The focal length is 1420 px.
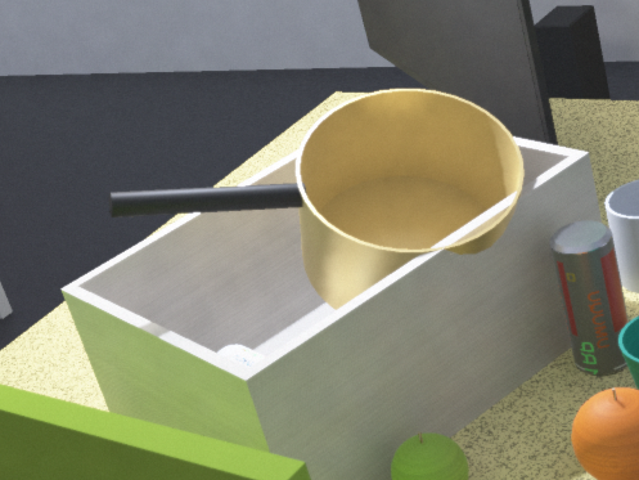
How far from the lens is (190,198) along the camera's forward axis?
1.218 metres

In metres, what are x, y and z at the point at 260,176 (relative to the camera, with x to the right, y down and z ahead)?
(-0.060, -0.064, 1.428)

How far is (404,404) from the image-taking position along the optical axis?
1207 millimetres

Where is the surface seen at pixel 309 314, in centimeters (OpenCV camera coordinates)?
(-1.1, 7.9, 150.1)

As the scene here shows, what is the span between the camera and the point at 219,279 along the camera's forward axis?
55.89 inches

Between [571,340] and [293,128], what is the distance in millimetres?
786

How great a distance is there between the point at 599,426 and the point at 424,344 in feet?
0.563

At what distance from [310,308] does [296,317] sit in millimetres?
20

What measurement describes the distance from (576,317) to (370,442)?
21.6cm

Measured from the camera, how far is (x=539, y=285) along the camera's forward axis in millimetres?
1282

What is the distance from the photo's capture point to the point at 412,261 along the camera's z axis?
1191 millimetres

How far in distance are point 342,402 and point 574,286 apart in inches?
9.11

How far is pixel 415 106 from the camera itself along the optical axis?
1338 mm

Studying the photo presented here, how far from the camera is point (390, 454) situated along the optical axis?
121.0 centimetres

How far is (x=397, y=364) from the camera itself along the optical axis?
119.3 centimetres

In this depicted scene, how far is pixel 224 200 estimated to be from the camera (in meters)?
1.226

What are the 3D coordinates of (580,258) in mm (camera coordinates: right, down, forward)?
(221, 15, 1216)
